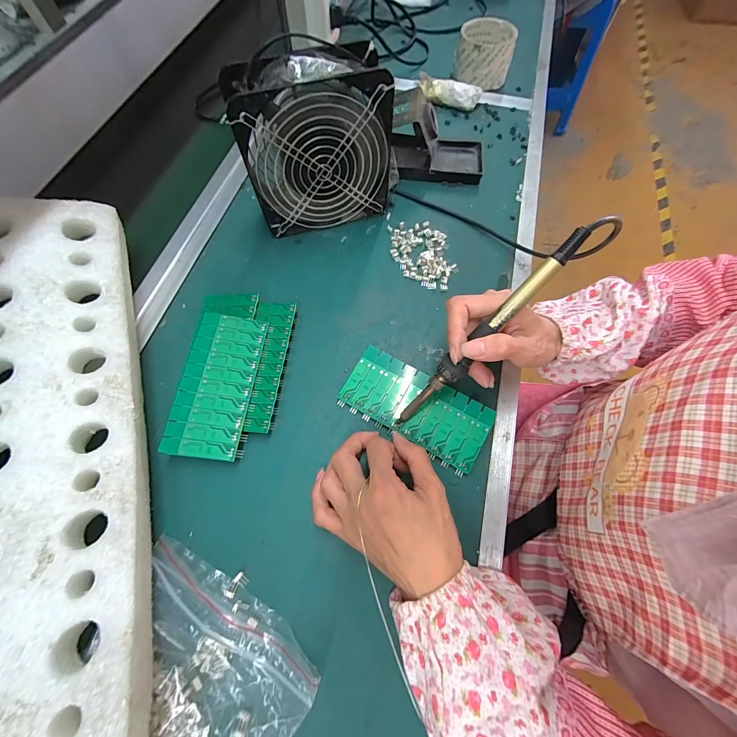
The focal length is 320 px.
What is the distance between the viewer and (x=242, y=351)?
31.1cm

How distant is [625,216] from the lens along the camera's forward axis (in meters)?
1.473

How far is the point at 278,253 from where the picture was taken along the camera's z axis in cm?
38.3

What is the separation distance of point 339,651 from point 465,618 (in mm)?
102

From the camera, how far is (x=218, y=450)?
276mm

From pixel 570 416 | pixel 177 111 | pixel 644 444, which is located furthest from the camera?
pixel 177 111

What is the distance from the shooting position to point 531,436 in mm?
391

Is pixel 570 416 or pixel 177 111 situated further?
pixel 177 111

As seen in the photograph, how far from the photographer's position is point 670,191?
153.8 centimetres

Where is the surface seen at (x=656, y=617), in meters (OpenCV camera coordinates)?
(0.169, 0.146, 0.185)

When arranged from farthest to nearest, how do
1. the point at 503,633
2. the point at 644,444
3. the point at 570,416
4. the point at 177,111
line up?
the point at 177,111, the point at 570,416, the point at 644,444, the point at 503,633

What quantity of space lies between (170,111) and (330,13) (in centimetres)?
28.3

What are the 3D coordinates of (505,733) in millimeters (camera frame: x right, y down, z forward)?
(81, 216, 187)

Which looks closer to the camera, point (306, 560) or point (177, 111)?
point (306, 560)

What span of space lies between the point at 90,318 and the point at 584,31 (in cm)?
220.4

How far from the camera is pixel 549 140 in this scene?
1.630 meters

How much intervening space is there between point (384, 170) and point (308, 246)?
122 millimetres

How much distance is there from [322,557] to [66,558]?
0.178 m

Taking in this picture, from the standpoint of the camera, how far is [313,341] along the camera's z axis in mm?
334

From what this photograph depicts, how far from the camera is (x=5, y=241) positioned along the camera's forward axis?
11.34 inches

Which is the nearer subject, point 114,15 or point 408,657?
point 408,657

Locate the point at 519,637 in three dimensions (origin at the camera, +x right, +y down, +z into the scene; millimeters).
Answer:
(91, 162, 190)

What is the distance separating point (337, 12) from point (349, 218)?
1.057ft
